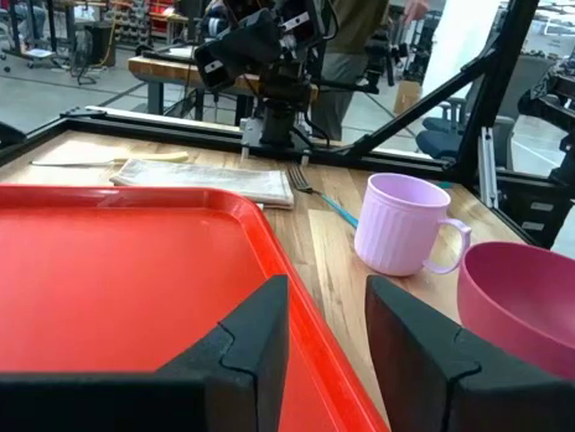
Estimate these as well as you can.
Q1. The mug would end up on which side, left or right, if the picture were turned through 360°?
A1. right

Q2. Suppose the picture is rotated 270 degrees counterclockwise. Is the mug then in the bottom or top half?
A2. bottom

